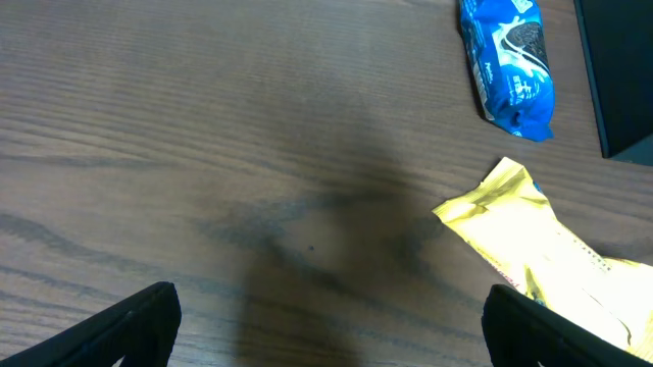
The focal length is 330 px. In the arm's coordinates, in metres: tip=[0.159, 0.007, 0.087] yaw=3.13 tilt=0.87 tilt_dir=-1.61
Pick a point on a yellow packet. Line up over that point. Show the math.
Yellow packet: at (588, 285)
Spot straight below the gripper: (319, 315)
Gap right in the picture ≈ 0.137 m
Gap up in the picture ≈ 0.014 m
Picture right, in the arm's axes = (cos(yaw), sin(yaw)) = (cos(3.13), sin(3.13)) = (-1.000, 0.012)
Picture up, in the arm's axes = (-sin(yaw), cos(yaw)) = (-0.012, -1.000)
Move = gap right × picture right + gap up × picture up = 0.137 × (-1.000, 0.012) + 0.014 × (-0.012, -1.000) = (-0.137, -0.012) m
New position = tip + move = (0.159, 0.007) + (-0.137, -0.012) = (0.022, -0.005) m
Length of the move = √((-0.137)² + (-0.012)²) = 0.138 m
Lined up to begin with (within 0.02 m)? 0.138 ≥ 0.02, so no
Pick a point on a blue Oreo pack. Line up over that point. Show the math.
Blue Oreo pack: at (502, 21)
Spot straight below the gripper: (319, 315)
Gap right in the picture ≈ 0.127 m
Gap up in the picture ≈ 0.194 m
Picture right, in the arm's axes = (cos(yaw), sin(yaw)) = (cos(3.13), sin(3.13)) = (-1.000, 0.012)
Picture up, in the arm's axes = (-sin(yaw), cos(yaw)) = (-0.012, -1.000)
Move = gap right × picture right + gap up × picture up = 0.127 × (-1.000, 0.012) + 0.194 × (-0.012, -1.000) = (-0.129, -0.192) m
New position = tip + move = (0.159, 0.007) + (-0.129, -0.192) = (0.030, -0.185) m
Length of the move = √((-0.129)² + (-0.192)²) = 0.231 m
Lined up to begin with (within 0.02 m)? 0.231 ≥ 0.02, so no
